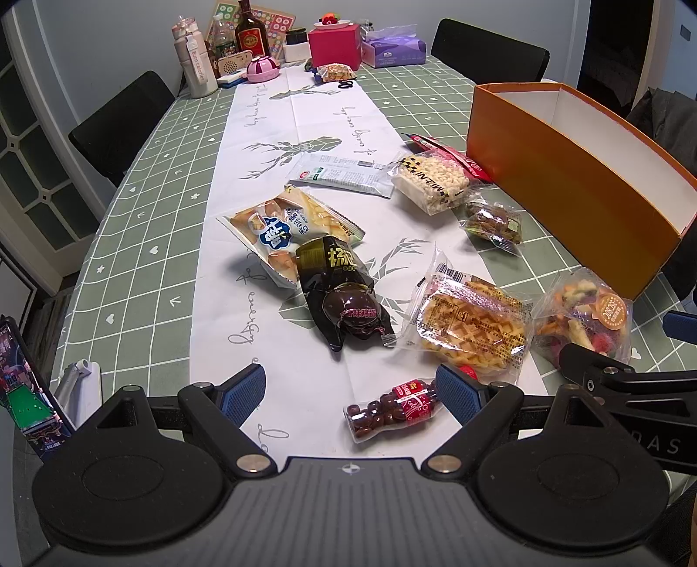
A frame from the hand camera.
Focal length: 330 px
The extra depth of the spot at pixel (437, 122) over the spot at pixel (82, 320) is 0.18 m.
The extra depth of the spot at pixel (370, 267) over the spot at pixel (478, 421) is 0.24 m.
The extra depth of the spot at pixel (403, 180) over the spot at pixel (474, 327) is 0.10 m.
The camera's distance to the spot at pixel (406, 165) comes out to 0.34 m.
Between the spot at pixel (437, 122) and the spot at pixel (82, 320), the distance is 0.62 m.
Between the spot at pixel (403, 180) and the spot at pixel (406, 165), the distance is 0.03 m.
